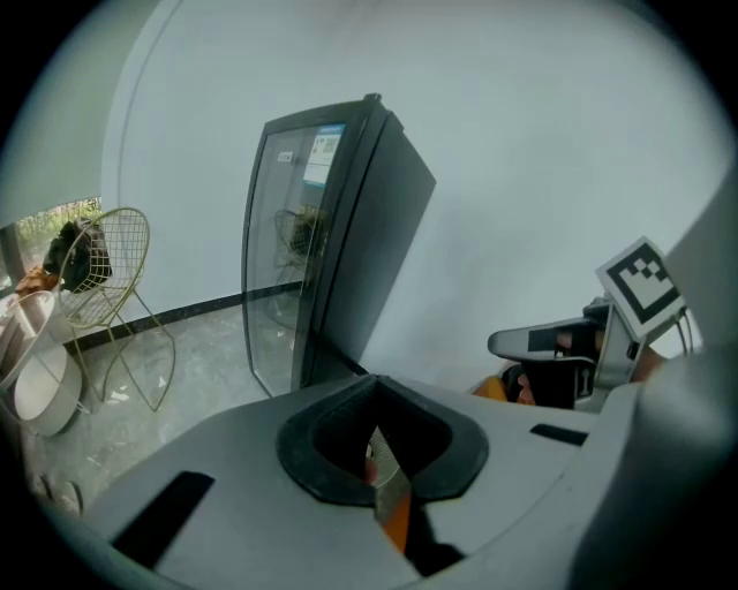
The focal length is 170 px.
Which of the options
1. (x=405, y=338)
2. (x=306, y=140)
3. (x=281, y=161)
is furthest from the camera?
(x=405, y=338)

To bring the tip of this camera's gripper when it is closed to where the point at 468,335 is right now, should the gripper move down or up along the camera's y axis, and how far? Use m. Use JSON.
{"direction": "down", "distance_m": 0.093}

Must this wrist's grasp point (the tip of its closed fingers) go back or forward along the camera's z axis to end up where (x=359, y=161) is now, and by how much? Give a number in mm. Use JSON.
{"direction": "forward", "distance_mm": 121}

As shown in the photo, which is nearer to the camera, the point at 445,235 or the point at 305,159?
the point at 305,159

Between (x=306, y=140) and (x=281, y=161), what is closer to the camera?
(x=306, y=140)

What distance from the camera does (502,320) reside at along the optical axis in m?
0.489

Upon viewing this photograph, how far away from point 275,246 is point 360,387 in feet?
1.282

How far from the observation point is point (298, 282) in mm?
338

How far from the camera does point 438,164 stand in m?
0.487

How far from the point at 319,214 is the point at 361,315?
34.9cm

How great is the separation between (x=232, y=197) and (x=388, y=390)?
115.5cm

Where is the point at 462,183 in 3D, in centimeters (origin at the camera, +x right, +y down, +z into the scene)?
(29.4, -35.7, 46.6)

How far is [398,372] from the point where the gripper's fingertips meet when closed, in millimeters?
738

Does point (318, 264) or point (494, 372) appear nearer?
point (318, 264)

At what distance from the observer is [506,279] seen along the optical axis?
1.511 ft

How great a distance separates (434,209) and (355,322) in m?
0.459

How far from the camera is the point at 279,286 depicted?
387 millimetres

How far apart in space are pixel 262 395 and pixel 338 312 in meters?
0.649

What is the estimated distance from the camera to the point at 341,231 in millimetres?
287

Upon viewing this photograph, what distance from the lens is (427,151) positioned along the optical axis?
19.38 inches

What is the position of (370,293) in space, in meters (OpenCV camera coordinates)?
(-0.002, -0.004, 0.524)

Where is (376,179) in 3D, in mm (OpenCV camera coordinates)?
(9, -209, 280)

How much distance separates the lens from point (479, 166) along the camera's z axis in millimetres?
423

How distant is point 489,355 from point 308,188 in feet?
2.330

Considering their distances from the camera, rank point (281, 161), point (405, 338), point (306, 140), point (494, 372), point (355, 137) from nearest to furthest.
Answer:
point (355, 137), point (306, 140), point (281, 161), point (494, 372), point (405, 338)

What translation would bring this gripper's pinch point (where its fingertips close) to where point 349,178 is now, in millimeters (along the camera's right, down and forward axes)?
(-41, -233, 128)

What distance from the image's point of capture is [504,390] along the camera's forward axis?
0.430 metres
